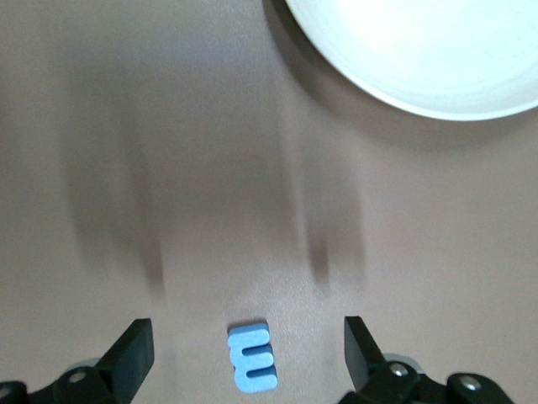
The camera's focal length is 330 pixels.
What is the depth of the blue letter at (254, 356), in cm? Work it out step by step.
Physical size: about 2.3 cm
Endpoints: (231, 361), (272, 354)
Size in the image = sqrt((272 - 231)^2 + (361 - 354)^2) = 42 px
Distance = focal length * physical size / size in the image = 330 * 2.3 / 42 = 18.1 cm
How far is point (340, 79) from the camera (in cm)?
17.9
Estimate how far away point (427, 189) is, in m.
0.188
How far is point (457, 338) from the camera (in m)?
0.197
